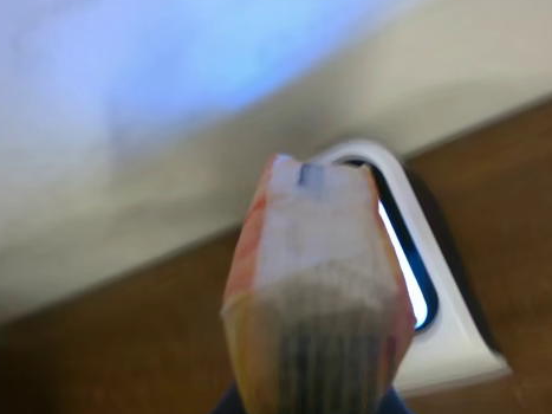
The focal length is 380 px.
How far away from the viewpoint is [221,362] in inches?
12.72

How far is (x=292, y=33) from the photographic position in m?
0.160

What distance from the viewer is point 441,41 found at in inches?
6.60

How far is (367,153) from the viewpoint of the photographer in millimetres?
170

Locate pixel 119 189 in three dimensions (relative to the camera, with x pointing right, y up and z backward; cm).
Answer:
(-10.8, 1.2, -27.5)

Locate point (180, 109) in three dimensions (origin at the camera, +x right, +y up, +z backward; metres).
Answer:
(-0.049, 0.050, -0.201)

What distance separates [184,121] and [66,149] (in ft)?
0.238

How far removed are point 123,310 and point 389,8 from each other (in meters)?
0.407

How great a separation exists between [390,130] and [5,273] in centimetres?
41.5

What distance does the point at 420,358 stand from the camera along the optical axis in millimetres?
160

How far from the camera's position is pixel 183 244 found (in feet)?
1.261

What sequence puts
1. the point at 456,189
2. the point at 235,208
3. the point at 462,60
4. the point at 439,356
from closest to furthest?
the point at 439,356
the point at 462,60
the point at 456,189
the point at 235,208

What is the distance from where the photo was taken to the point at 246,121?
214 millimetres

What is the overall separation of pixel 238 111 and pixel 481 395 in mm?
198

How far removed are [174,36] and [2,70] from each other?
7.6cm

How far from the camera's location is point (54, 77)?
176 mm

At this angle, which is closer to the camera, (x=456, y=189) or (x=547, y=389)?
(x=547, y=389)

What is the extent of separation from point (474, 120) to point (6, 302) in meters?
0.593

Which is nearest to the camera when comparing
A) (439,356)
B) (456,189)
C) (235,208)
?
(439,356)

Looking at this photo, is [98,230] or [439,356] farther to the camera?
[98,230]

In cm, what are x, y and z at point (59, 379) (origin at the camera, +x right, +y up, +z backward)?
(-26.6, -21.3, -49.6)

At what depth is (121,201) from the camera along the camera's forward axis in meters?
0.291

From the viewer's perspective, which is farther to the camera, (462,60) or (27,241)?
(27,241)
